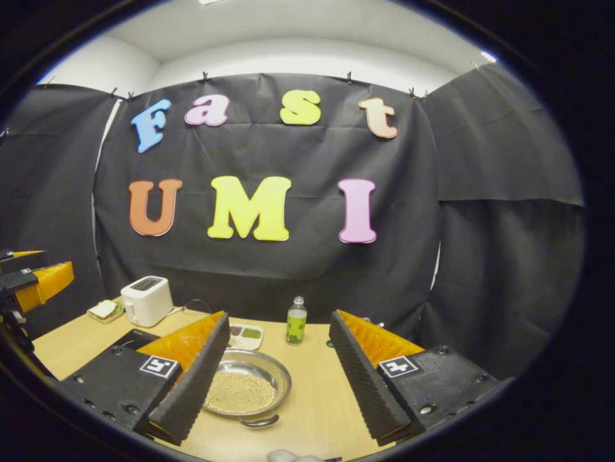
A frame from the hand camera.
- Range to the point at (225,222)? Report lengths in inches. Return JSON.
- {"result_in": 33.2}
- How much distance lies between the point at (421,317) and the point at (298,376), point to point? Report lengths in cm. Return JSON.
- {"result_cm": 83.3}
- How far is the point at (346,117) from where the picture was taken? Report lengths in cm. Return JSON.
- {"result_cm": 88.7}
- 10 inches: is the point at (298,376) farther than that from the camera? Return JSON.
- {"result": true}
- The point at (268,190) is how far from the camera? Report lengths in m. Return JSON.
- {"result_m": 0.881}
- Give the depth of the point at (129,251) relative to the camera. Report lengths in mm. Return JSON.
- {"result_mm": 744}
